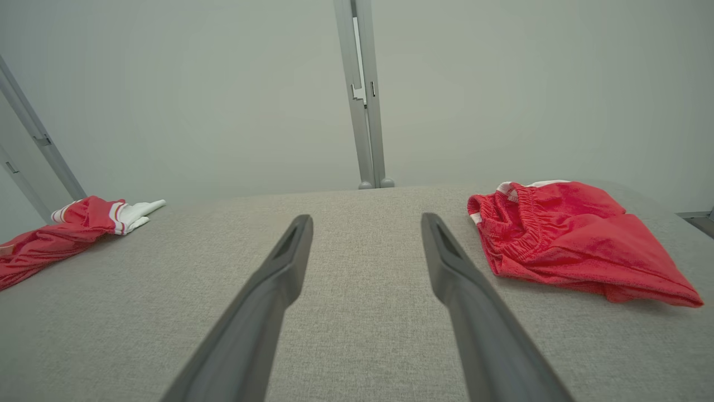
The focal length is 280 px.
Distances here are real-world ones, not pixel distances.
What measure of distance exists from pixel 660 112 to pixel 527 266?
705 millimetres

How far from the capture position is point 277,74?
652 millimetres

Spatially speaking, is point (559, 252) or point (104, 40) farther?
point (104, 40)

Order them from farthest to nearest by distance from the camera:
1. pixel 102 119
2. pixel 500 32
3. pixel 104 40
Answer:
pixel 102 119
pixel 104 40
pixel 500 32

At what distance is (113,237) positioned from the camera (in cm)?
42.4

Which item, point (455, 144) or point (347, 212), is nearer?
point (347, 212)

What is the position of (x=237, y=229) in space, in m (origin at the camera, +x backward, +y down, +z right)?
(-0.390, 0.042, -0.168)

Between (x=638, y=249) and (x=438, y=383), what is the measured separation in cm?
19.5

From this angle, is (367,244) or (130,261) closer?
(367,244)

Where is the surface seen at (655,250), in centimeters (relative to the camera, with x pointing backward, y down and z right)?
(-21.5, 4.2, 24.7)

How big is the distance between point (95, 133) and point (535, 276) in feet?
3.54

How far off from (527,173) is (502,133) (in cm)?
13.4

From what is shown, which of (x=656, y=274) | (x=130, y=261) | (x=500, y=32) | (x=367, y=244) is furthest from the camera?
(x=500, y=32)

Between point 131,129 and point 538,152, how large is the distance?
1.08 m

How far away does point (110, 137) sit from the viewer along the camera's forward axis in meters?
0.77

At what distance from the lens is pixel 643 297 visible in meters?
0.20

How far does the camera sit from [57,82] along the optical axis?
2.290ft

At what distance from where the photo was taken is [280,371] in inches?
8.16

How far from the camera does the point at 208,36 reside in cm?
62.4

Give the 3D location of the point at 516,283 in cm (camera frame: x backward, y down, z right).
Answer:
(-24.6, 7.6, 14.4)

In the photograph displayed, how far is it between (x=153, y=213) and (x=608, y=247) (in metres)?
0.64

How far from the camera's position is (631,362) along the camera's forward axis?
180 mm

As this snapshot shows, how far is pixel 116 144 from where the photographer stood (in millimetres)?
776
